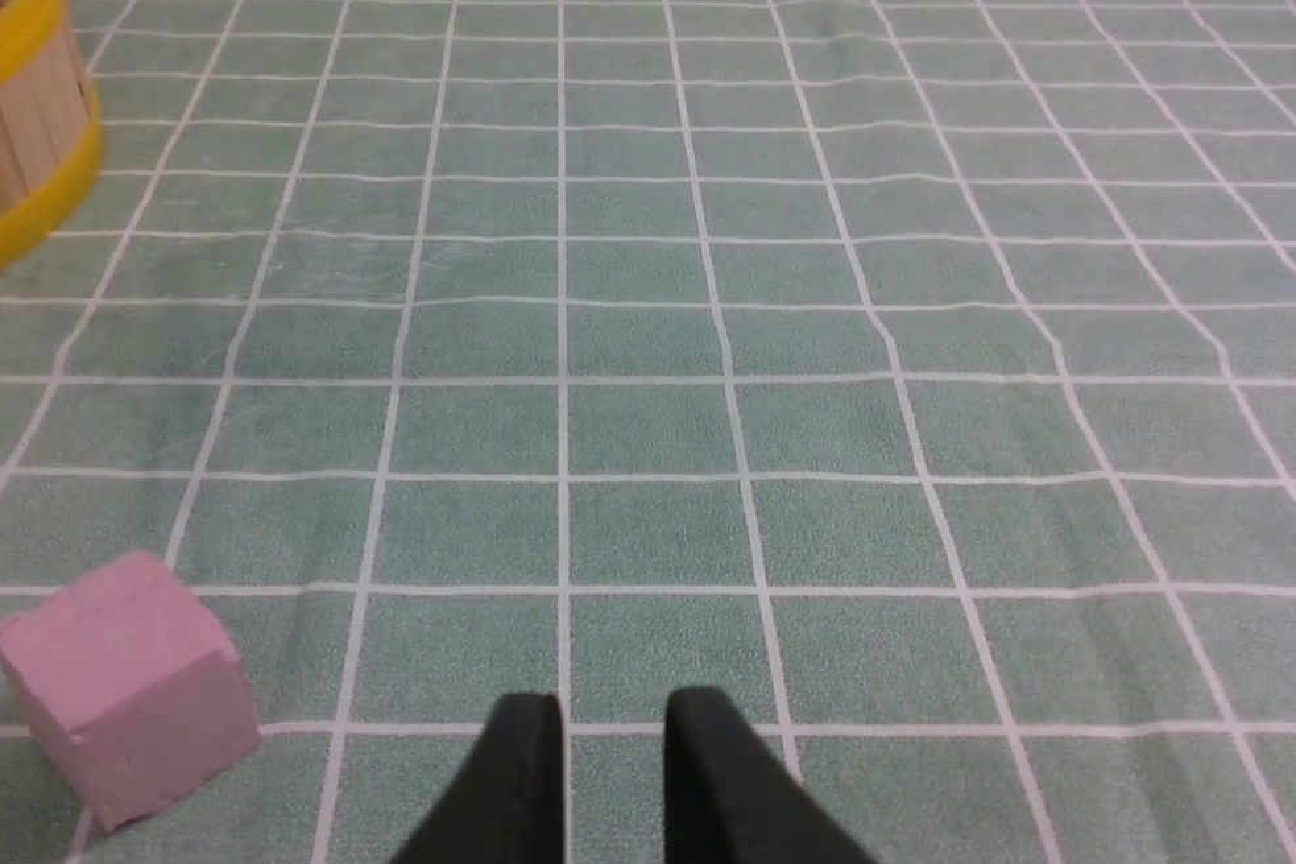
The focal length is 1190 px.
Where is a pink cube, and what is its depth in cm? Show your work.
Pixel: (117, 656)
Opposite edges: (75, 583), (188, 793)
Apparent size = √((188 - 75)² + (793 - 583)²) = 238 px
Actual size ≈ 4.3 cm
Depth = focal length × actual size / apparent size = 1190 × 4.3 / 238 = 21.5 cm
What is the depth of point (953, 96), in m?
0.43
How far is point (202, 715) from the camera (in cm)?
20.5
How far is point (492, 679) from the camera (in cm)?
24.0
